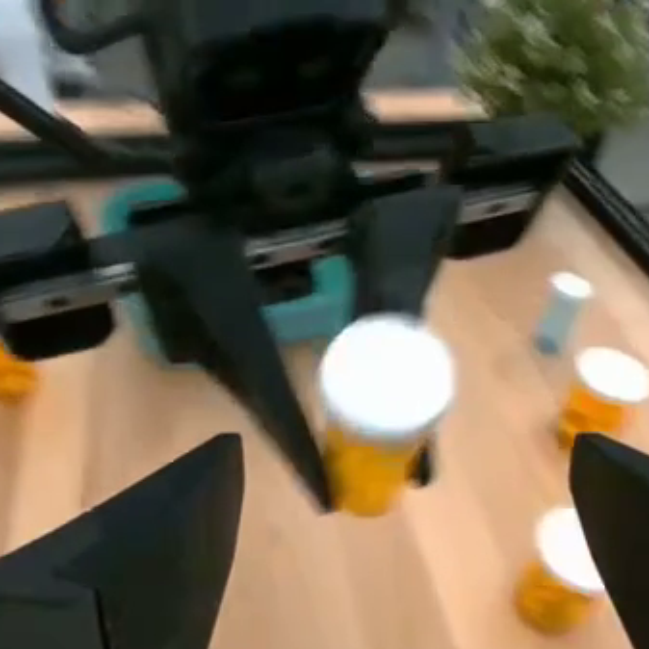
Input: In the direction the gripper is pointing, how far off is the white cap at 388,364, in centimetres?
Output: 2.1 centimetres
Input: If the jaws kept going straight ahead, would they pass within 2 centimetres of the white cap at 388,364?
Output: Yes
